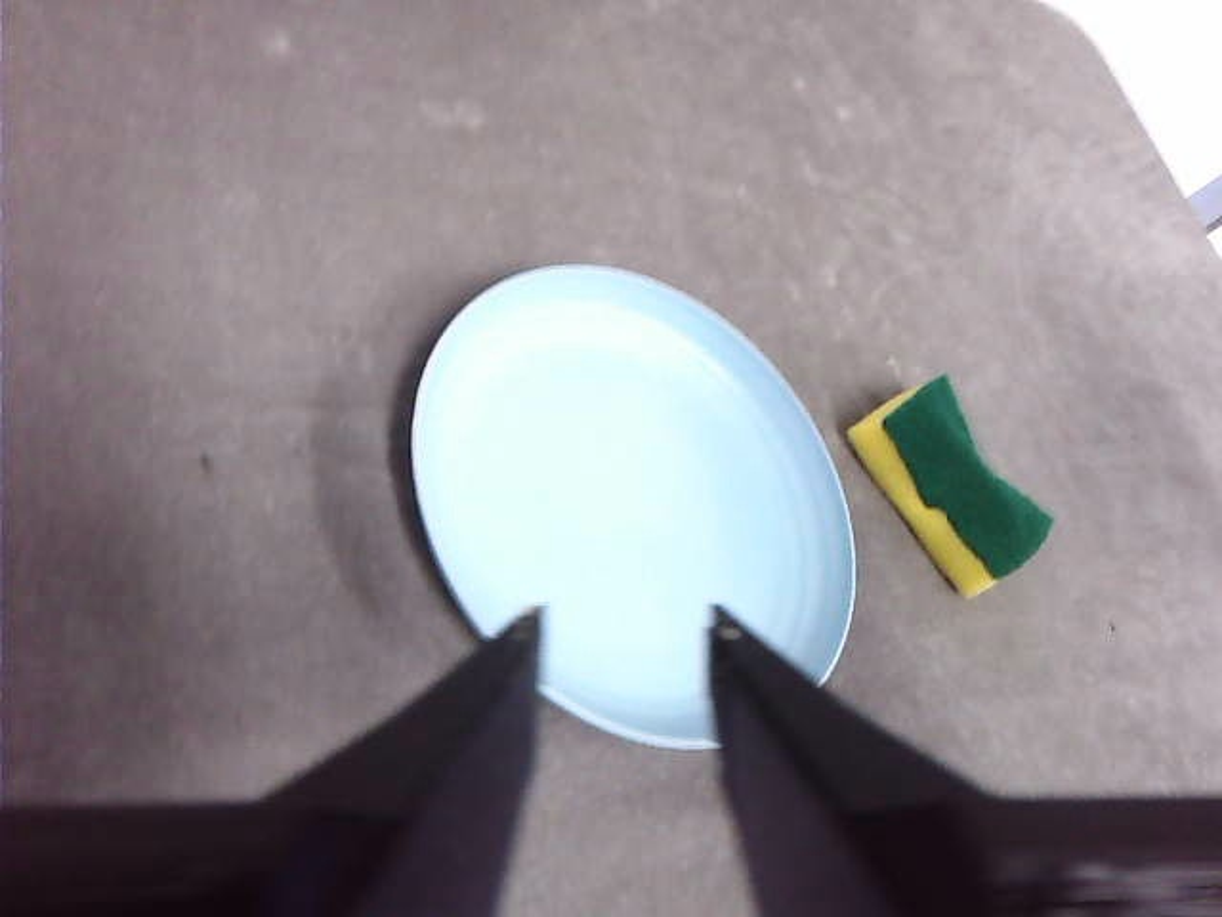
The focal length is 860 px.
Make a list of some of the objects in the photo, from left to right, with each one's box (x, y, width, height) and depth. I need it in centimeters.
- light blue plate: [412, 266, 441, 483]; 36.0 cm
- green and yellow sponge: [848, 376, 204, 222]; 44.4 cm

